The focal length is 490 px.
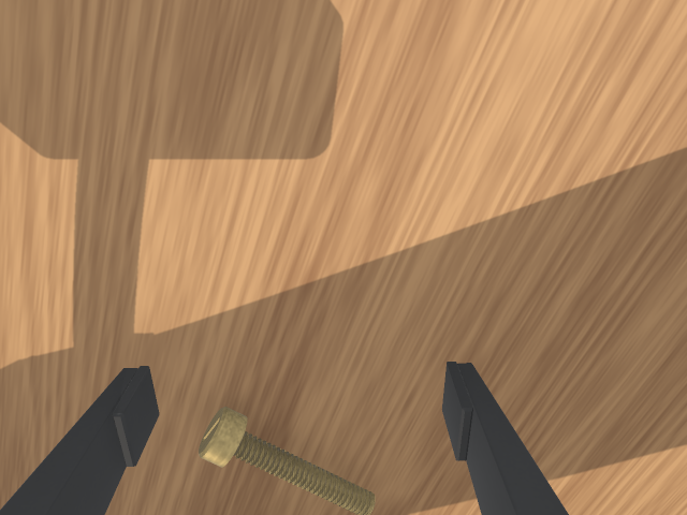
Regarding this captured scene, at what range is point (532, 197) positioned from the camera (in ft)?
0.39

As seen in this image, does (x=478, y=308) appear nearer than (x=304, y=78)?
No

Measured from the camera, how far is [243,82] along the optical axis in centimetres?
10.8

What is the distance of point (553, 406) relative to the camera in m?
0.15

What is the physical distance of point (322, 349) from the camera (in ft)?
0.46

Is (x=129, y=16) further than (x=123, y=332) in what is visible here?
No

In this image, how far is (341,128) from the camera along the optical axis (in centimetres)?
11.2

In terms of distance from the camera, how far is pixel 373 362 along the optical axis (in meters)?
0.14

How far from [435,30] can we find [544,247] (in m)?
0.06

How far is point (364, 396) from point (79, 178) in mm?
96

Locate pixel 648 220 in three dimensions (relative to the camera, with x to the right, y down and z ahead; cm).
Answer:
(7.6, -0.9, 12.2)

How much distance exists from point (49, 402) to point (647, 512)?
0.651 feet

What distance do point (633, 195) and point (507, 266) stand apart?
1.33 inches

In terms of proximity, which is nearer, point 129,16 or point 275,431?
point 129,16

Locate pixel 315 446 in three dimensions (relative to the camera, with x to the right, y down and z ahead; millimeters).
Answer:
(-9, 60, 155)

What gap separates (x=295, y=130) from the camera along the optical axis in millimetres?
112

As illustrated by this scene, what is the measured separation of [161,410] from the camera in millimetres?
149

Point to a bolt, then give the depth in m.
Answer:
(278, 461), 0.145 m
